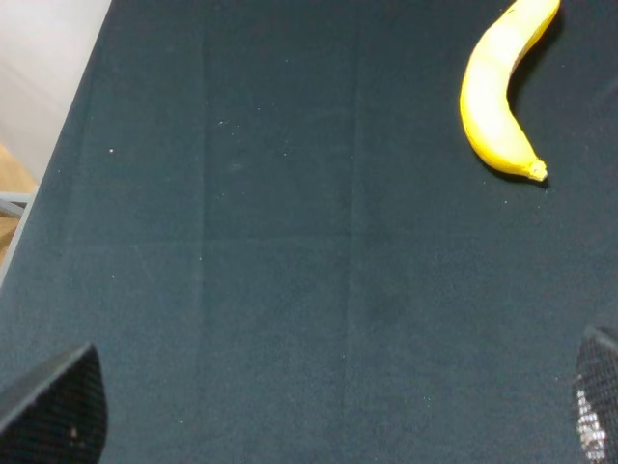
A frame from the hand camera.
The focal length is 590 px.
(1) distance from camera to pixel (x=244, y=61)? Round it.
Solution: roughly 48 centimeters
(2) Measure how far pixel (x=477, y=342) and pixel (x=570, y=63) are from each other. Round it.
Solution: roughly 25 centimeters
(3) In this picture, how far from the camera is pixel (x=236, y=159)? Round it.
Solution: roughly 43 centimeters
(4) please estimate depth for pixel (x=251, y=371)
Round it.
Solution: roughly 35 centimeters
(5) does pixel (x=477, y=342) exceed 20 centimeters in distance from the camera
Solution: yes
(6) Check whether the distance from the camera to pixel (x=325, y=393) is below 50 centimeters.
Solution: yes
